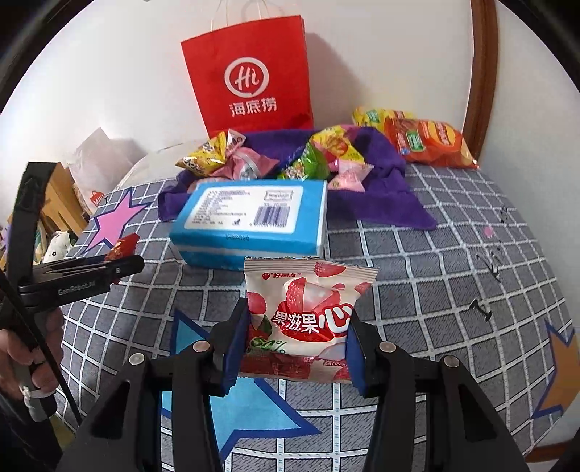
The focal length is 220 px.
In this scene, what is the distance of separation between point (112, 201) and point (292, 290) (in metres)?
0.51

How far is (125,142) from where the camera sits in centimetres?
49.9

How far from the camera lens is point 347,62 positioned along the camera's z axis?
37.5 cm

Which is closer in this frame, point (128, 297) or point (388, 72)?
point (128, 297)

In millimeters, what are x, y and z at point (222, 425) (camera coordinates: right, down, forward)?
(-59, 145, 132)

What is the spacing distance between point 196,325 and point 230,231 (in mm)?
100

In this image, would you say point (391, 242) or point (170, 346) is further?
point (391, 242)

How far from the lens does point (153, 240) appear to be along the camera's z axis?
0.28 meters

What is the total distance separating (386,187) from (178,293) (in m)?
0.30

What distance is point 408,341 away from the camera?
16.5 cm

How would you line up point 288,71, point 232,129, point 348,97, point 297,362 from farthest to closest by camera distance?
point 348,97 > point 232,129 > point 288,71 > point 297,362

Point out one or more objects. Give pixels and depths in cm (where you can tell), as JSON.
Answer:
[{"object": "strawberry packet", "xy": [305, 316], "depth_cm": 9.6}, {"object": "purple towel", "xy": [381, 189]}]

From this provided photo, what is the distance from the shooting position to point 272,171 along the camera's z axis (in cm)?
31.8

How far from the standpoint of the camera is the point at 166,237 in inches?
11.11

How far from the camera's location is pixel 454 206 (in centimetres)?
26.6

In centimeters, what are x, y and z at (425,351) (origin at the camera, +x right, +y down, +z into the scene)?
(11.4, 9.0, 15.5)

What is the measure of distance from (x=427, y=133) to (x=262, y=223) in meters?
0.36

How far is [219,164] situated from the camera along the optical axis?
11.75 inches
